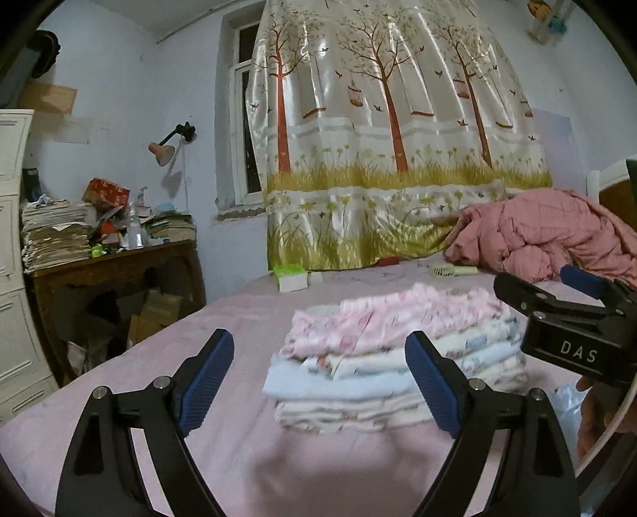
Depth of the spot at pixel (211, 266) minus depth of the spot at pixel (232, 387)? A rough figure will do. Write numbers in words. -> ninety-three centimetres
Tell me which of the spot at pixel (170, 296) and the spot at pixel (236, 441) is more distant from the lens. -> the spot at pixel (170, 296)
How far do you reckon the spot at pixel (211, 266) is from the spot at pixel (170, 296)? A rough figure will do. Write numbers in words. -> thirty-nine centimetres
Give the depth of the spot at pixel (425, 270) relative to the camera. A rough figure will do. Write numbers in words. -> eighty-three centimetres
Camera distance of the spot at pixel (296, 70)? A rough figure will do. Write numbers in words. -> eighty-six centimetres
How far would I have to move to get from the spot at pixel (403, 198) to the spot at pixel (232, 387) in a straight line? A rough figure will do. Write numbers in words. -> ninety-one centimetres
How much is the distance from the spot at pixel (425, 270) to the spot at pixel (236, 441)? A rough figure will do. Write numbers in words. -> eighty-one centimetres
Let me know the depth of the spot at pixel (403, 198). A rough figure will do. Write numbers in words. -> ninety-four centimetres
